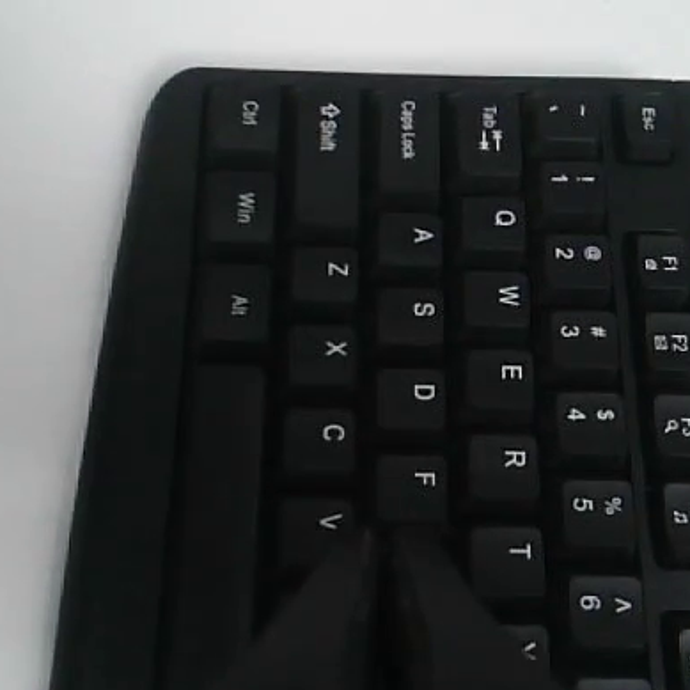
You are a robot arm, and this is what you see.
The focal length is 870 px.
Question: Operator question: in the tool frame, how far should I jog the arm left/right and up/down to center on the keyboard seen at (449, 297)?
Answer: right by 1.7 cm, up by 2.5 cm

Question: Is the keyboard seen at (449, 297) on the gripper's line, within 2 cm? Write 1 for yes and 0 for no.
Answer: 0

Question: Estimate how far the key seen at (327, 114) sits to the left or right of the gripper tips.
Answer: left by 1.1 cm

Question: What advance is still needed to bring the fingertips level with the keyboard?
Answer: approx. 8.9 cm

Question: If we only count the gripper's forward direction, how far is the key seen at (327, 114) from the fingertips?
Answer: approx. 11.6 cm

